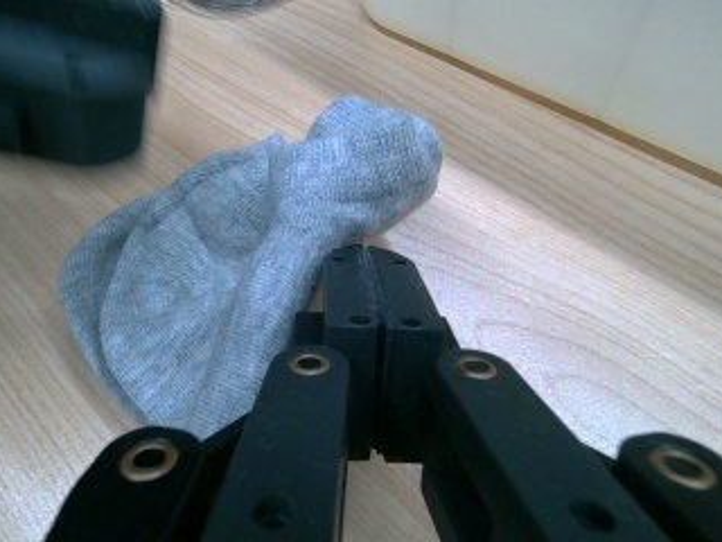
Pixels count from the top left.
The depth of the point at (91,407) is 11.8 cm.
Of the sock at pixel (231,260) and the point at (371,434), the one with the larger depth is the sock at pixel (231,260).
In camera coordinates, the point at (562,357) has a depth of 12.5 cm.
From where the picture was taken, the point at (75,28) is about 7.9 cm away.
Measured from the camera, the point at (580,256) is 14.1 cm away.
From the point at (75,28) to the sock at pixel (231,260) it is 5.2 cm.
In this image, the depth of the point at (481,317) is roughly 13.1 cm.
